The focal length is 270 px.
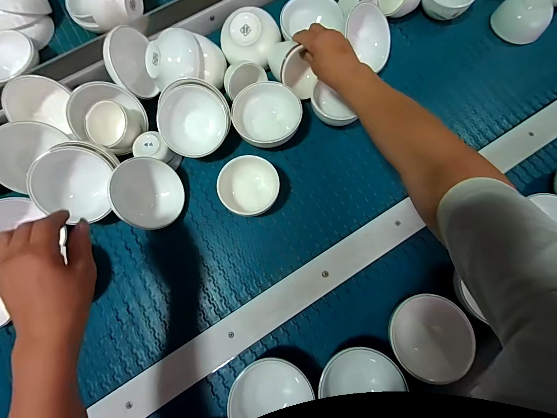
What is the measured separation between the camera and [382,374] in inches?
15.36

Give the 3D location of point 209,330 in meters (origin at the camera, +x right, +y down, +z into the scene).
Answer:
(-0.108, 0.191, 0.425)

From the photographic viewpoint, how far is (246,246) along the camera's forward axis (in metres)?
0.46

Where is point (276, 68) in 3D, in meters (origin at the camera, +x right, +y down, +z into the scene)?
(-0.003, -0.261, 0.502)

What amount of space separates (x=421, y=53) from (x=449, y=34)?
0.08 metres

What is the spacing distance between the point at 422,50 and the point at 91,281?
68.0 cm

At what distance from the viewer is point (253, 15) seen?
47.5cm

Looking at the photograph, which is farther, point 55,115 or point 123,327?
point 55,115

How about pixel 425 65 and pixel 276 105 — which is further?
pixel 425 65

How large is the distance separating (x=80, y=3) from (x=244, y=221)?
51.5 centimetres

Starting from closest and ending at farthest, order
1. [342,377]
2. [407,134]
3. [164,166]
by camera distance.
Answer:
[407,134]
[342,377]
[164,166]

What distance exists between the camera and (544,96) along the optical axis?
52.7 cm

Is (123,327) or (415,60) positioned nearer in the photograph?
(123,327)

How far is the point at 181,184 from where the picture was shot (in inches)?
18.31

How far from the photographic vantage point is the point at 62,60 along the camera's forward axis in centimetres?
50.6

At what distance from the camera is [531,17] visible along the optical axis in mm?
520

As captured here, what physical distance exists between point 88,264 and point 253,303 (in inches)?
9.55

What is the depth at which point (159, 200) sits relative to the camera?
0.47m

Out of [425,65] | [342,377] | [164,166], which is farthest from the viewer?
[425,65]

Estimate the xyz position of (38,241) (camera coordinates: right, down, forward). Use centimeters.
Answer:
(-22.3, 3.1, 24.9)

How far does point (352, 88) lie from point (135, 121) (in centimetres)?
36.6

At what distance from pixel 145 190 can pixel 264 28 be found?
0.36 meters

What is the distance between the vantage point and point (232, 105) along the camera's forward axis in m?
0.46
